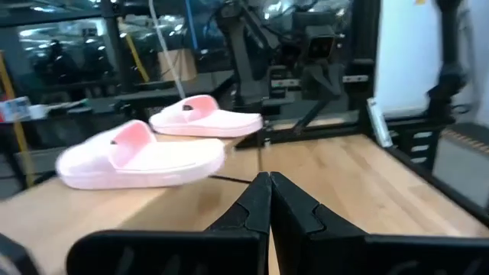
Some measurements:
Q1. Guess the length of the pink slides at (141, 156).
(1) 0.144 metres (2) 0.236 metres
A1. 2

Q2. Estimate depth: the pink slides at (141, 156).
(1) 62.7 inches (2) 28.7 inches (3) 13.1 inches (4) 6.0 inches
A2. 3

